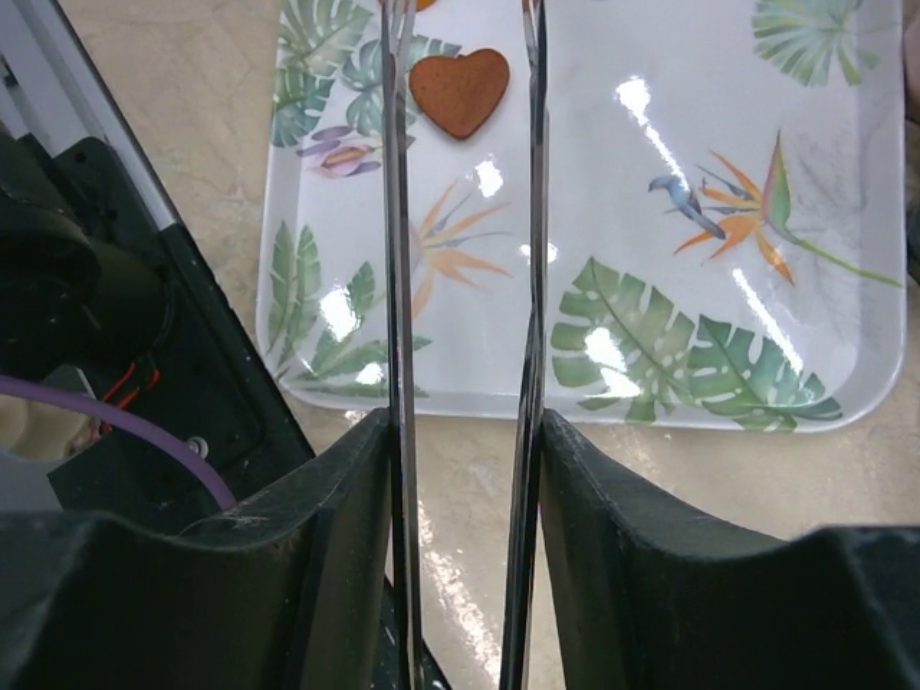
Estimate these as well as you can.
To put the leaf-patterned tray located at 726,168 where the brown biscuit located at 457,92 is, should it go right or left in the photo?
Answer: Left.
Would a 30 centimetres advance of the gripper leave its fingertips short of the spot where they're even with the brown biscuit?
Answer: No.
